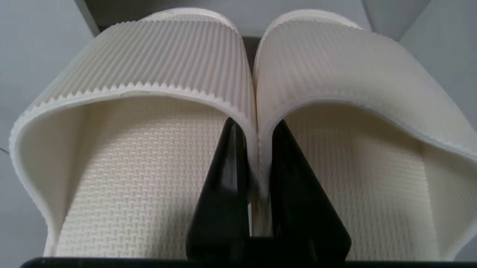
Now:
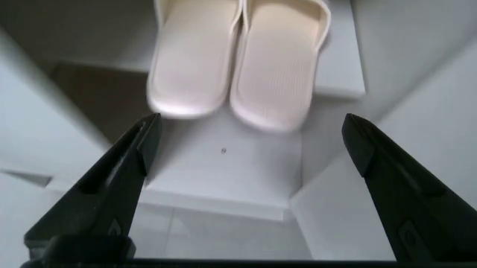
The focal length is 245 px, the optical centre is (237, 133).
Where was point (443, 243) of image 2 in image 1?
on the gripper
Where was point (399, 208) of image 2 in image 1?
on the gripper
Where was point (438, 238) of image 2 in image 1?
on the gripper
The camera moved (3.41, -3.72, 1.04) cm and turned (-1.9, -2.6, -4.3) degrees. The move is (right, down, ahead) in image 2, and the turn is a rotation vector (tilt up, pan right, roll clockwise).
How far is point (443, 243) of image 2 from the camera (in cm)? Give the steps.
In image 1: it moves with the camera, so can't triangulate
Depth by eye: about 6.5 cm
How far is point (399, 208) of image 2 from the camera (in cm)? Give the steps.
In image 1: it moves with the camera, so can't triangulate
Depth by eye: about 8.3 cm
